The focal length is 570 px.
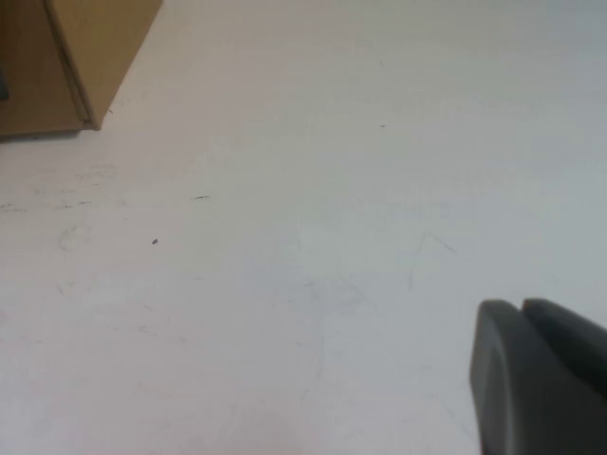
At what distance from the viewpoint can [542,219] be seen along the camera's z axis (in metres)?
0.33

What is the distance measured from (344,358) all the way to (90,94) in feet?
0.97

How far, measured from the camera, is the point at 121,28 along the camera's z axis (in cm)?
51.6

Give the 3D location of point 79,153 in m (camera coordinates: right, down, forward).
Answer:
(-0.162, -0.061, 0.431)

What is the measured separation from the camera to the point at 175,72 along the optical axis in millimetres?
521

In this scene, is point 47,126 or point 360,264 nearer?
point 360,264

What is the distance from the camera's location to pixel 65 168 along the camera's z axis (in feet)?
1.37

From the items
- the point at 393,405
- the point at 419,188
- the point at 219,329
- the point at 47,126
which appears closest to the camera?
the point at 393,405

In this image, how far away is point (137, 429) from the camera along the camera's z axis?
25.2 cm

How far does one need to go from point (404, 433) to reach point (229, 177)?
214mm

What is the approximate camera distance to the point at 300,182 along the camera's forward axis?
1.247 ft

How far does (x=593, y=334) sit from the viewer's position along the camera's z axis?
0.09 metres

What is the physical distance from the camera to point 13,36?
0.40 meters

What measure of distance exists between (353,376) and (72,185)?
248 millimetres

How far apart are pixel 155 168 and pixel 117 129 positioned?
70 millimetres

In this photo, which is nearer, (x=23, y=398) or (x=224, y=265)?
(x=23, y=398)

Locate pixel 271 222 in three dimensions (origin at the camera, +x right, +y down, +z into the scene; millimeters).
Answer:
(-15, -7, 351)

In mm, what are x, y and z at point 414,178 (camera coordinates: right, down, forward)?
(77, -36, 372)

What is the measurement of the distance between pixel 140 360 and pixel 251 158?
0.578ft

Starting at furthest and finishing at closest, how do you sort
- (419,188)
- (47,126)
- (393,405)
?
(47,126)
(419,188)
(393,405)

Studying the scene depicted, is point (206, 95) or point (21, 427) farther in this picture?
point (206, 95)

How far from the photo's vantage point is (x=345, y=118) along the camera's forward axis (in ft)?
1.43

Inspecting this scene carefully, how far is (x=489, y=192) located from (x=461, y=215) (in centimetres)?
3.0
